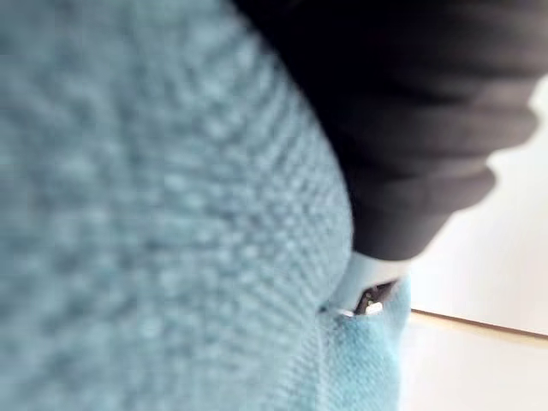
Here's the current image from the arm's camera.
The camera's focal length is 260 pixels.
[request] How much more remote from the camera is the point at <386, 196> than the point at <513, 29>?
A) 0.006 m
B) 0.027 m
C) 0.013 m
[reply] B
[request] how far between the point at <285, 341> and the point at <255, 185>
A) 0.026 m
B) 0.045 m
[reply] B
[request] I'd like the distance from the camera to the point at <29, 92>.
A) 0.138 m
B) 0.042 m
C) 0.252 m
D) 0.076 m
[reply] B
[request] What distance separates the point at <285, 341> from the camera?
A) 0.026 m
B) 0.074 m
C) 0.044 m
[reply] B
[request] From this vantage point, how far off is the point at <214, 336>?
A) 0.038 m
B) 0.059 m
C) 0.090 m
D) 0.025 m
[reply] B
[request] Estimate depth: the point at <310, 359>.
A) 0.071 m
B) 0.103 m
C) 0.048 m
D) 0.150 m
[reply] A
